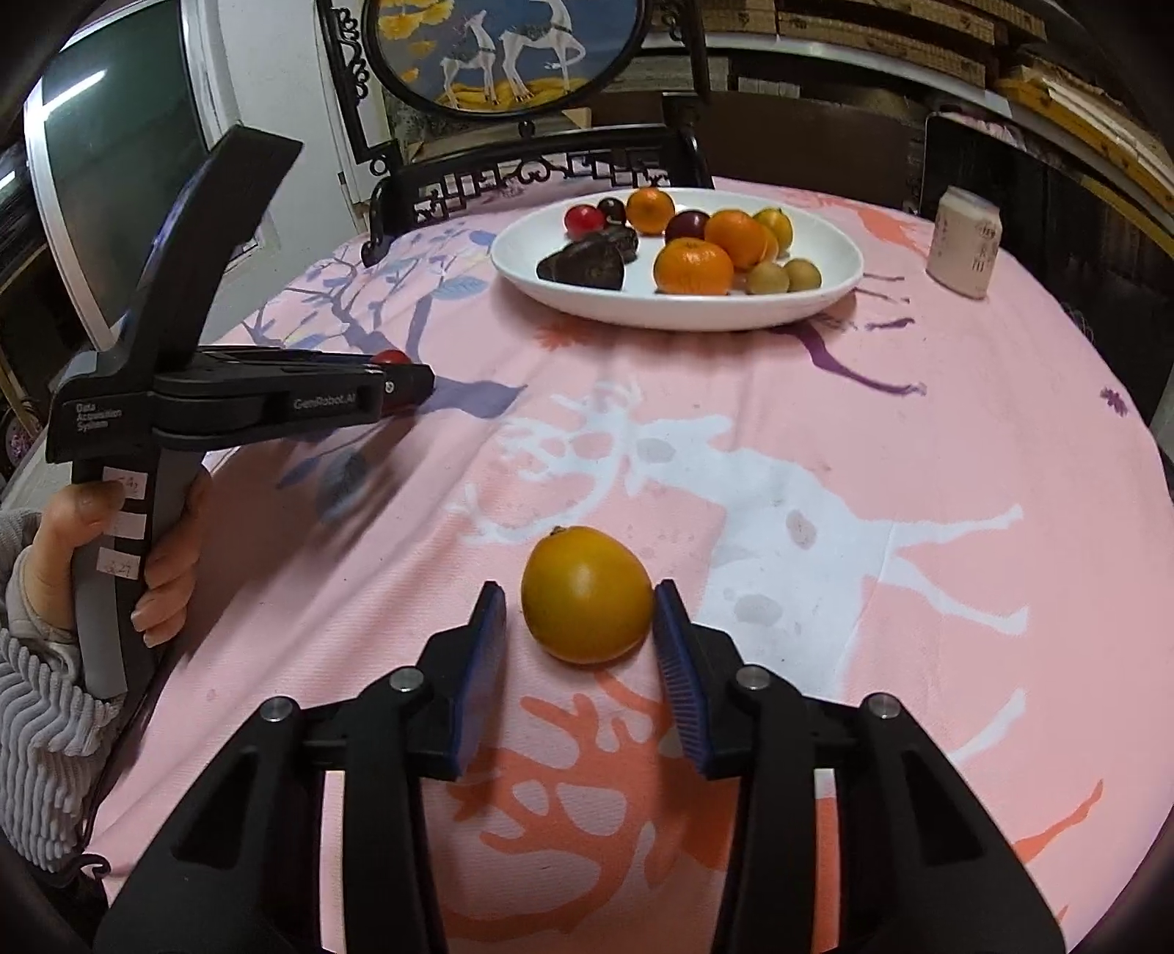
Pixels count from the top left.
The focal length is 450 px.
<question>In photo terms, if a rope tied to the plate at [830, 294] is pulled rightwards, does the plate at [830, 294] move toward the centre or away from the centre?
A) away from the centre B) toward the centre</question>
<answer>A</answer>
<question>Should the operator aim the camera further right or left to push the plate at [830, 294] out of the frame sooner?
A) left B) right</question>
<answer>A</answer>
